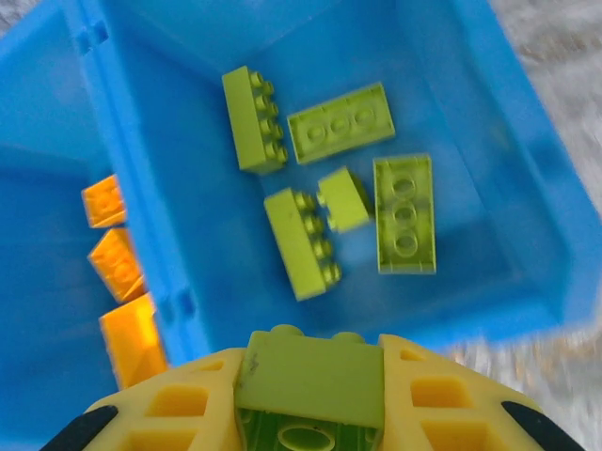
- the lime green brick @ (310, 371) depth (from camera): 7.4 centimetres
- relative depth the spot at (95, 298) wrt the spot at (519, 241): 11.3 centimetres
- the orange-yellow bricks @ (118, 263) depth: 28.1 centimetres
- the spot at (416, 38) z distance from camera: 22.0 centimetres
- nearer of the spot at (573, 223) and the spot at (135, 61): the spot at (573, 223)
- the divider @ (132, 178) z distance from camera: 16.6 centimetres
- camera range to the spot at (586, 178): 19.9 centimetres
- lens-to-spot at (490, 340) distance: 16.6 centimetres
